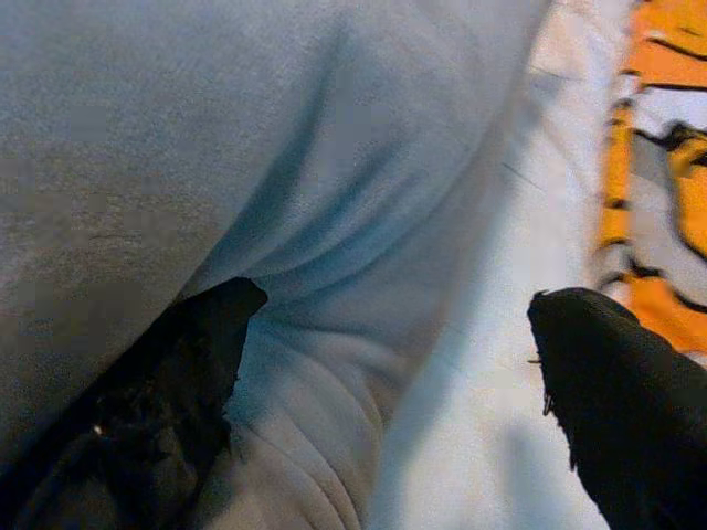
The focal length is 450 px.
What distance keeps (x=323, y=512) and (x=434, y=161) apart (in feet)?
0.272

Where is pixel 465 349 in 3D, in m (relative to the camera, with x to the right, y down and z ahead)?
(0.052, 0.040, 0.208)

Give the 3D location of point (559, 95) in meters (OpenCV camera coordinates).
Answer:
(0.144, -0.117, 0.315)

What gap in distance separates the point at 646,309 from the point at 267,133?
8.20 inches

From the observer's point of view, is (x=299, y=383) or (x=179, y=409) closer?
(x=179, y=409)

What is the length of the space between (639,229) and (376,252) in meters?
0.193

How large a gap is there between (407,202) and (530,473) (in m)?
0.134

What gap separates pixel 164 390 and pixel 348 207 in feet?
0.165

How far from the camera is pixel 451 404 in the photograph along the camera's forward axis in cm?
19.4

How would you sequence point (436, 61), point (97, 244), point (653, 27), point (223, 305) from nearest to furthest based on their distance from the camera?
point (97, 244), point (223, 305), point (436, 61), point (653, 27)

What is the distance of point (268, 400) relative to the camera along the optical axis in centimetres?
10.7

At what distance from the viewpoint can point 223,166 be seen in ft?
0.205

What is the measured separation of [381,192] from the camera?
3.86 inches

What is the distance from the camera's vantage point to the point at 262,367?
0.113 m

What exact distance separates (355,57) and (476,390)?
0.520ft

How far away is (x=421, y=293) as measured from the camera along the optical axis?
0.469ft

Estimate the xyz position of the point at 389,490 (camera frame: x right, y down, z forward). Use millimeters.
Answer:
(14, 89, 176)

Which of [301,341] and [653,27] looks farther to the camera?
[653,27]

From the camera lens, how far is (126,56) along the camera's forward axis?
0.057m

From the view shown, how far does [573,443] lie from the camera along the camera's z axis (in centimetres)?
8.2

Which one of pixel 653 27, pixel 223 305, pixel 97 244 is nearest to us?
pixel 97 244

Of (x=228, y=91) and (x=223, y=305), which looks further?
(x=223, y=305)

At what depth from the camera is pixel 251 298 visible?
0.306 ft
